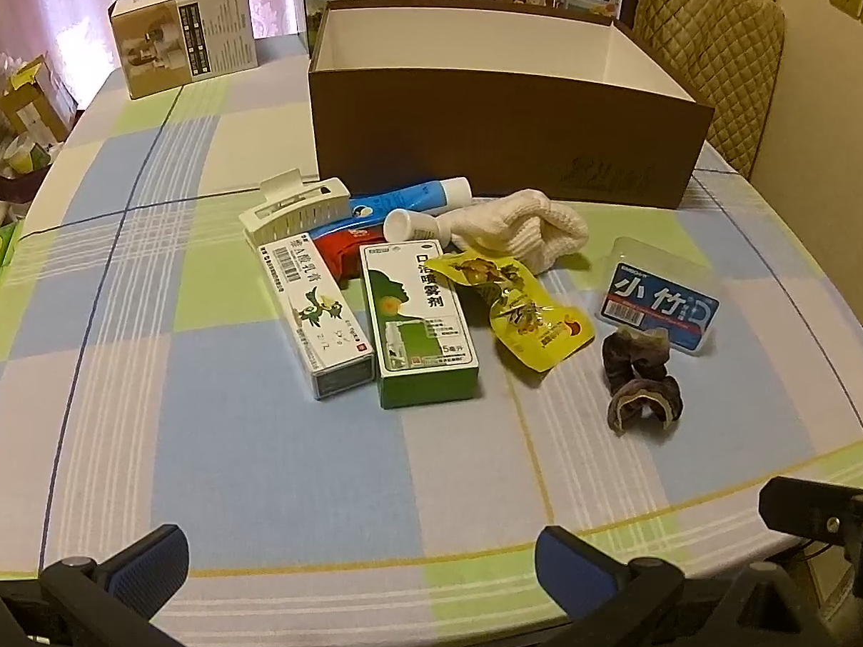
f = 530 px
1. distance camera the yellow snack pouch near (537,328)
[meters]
0.334 meters.
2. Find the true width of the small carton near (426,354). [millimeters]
55 millimeters.
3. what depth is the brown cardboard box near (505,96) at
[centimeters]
34.7 centimeters.
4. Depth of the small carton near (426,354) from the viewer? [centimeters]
29.8 centimeters.
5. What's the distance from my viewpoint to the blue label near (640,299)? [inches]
12.4 inches.
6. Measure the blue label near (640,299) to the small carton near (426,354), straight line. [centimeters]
15.5 centimeters.
